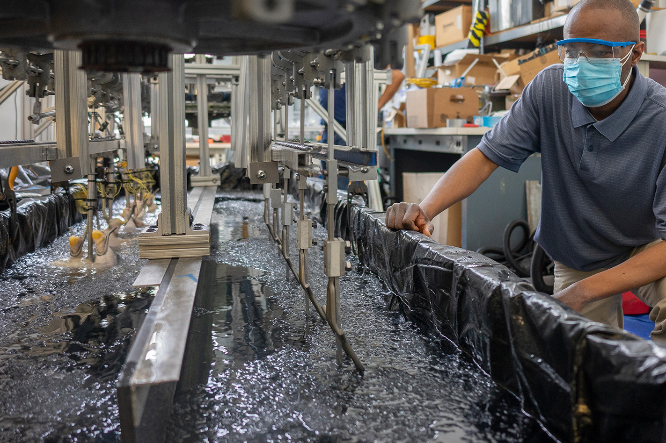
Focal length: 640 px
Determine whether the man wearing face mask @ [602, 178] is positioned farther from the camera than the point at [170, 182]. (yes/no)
No
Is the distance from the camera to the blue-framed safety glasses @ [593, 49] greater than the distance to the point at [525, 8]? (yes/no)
No
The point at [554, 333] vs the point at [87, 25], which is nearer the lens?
The point at [87, 25]
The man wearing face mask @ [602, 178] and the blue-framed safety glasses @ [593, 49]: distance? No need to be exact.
0.3 m
